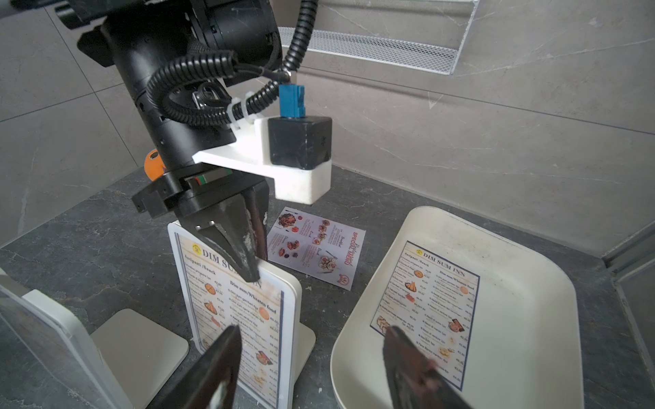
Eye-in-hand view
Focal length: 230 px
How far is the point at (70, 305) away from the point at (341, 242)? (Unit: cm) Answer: Roughly 49.4 centimetres.
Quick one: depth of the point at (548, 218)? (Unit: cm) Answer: That's 50.9 centimetres.
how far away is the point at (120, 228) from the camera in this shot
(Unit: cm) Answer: The depth is 50.7 centimetres.
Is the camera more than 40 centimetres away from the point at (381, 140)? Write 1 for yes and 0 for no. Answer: 1
